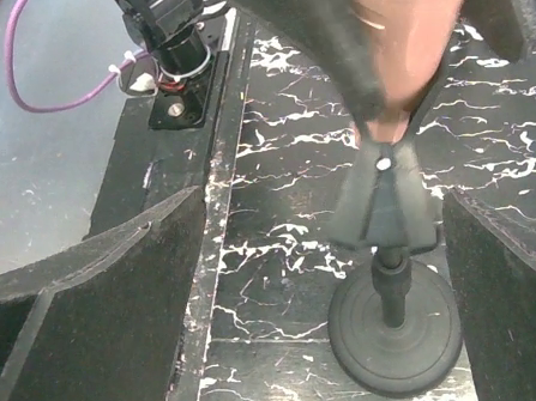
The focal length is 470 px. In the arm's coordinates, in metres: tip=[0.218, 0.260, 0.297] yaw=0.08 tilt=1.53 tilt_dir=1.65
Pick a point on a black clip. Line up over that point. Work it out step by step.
Black clip: at (380, 202)
Where the gripper would land: (376, 378)
Gap right in the picture ~ 0.019 m
Gap up in the picture ~ 0.007 m
Picture right, in the arm's axes = (cos(yaw), sin(yaw)) = (cos(0.08), sin(0.08)) = (0.997, 0.080)
Picture up, in the arm's axes = (-sin(yaw), cos(yaw)) = (-0.080, 0.997)
Move = gap right * picture right + gap up * picture up = 0.019 * (0.997, 0.080) + 0.007 * (-0.080, 0.997) = (0.018, 0.008) m
Target = tip + move = (0.218, 0.260) + (0.018, 0.008) = (0.236, 0.268) m
Length of the move = sqrt(0.018**2 + 0.008**2) = 0.01970 m
Lined up before moving (within 0.02 m)? 0.01970 < 0.02, so yes
